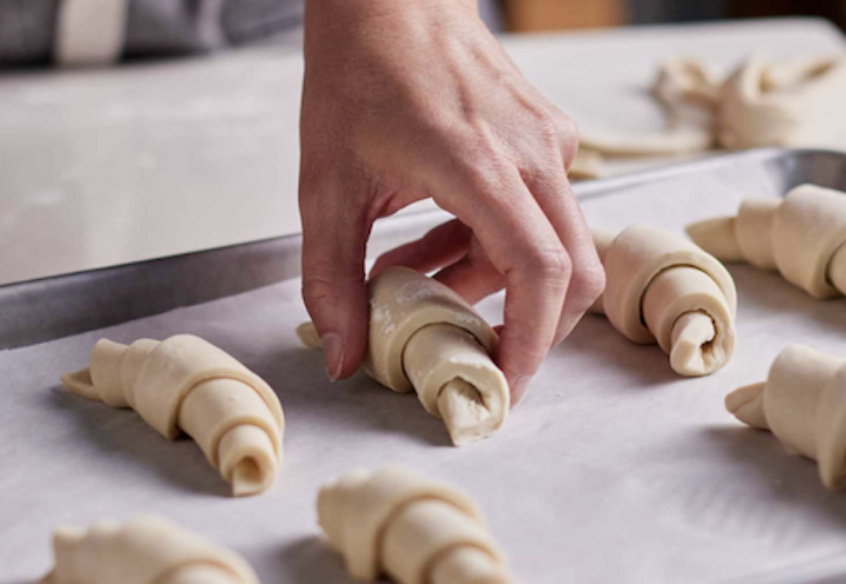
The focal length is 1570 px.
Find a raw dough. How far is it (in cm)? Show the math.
Location: (192, 402)
Opposite edges: (94, 349), (281, 449)
Size in the image = sqrt((281 - 94)^2 + (449 - 349)^2) = 212 px
Actual size: about 8.0 cm
Depth = focal length * actual size / size in the image = 1570 * 8.0 / 212 = 59.2 cm
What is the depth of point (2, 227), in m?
0.80
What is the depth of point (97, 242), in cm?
77.8
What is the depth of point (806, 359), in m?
0.59
